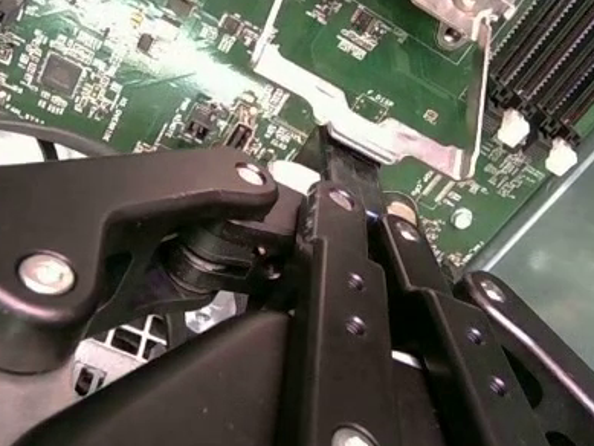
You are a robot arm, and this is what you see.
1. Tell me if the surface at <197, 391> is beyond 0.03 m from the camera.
Yes
